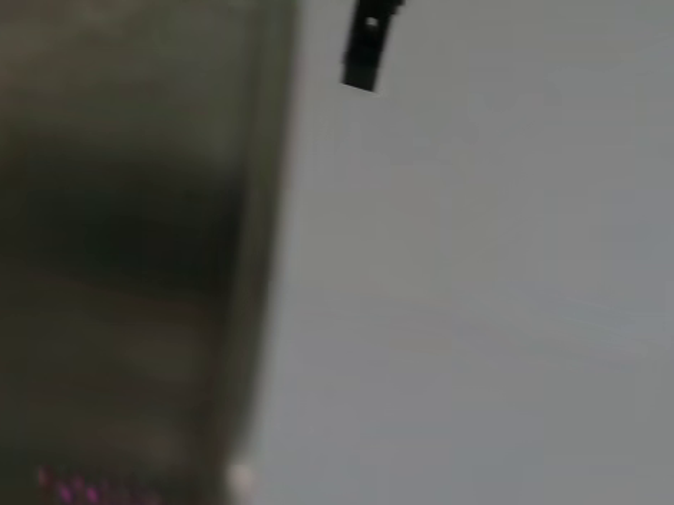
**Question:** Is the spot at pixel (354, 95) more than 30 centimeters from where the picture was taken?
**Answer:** yes

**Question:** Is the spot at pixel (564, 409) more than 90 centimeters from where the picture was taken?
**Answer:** no

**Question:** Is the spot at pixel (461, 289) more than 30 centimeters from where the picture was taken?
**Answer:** yes

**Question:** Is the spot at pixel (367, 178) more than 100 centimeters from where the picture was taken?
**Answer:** no

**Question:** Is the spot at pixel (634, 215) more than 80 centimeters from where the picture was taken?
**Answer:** no

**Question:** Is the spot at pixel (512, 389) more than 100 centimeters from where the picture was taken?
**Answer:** no

